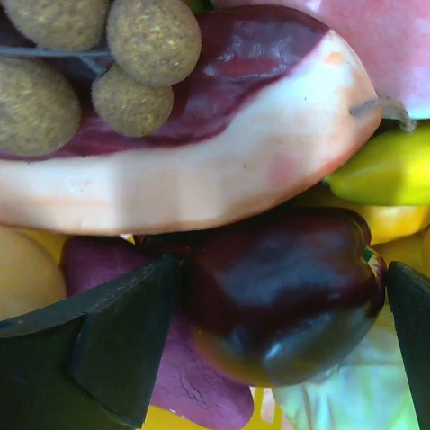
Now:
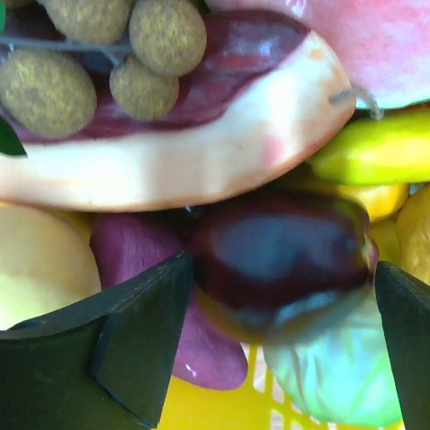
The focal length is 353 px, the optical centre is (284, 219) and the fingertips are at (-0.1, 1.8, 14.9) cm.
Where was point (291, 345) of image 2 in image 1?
[301, 382]
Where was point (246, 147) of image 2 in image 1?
[251, 166]
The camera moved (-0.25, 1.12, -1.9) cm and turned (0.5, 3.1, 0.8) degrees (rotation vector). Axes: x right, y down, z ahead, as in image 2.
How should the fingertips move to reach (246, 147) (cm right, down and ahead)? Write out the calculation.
Match in image 1: (251, 166)
Lens distortion: small
Corrected for the turn = (251, 166) rotated by (-0.5, -3.1, -0.8) degrees = (231, 169)
Disparity in y = 169 - 147 = 22 px
Pixels from centre = 169 - 219 = -50 px
Depth = (focal length · move down - pixels from centre · move ahead) / disparity = (353 · 1.12 - (-50) · (-1.9)) / 22 = (395.36 - 95) / 22 = 300.36 / 22 = 13.7 cm
Right of the camera = (x - centre x) · depth / focal length = (246 - 284) · 13.7 / 353 = -1.5 cm
Down from the camera = (y - centre y) · depth / focal length = (147 - 219) · 13.7 / 353 = -2.8 cm
From the fingertips = (right, down, depth) - fingertips = (-1.5, -2.8, 13.7) - (-0.1, 1.8, 14.9) = (-1.4, -4.6, -1.2) cm
Is that point where the fingertips would close? no
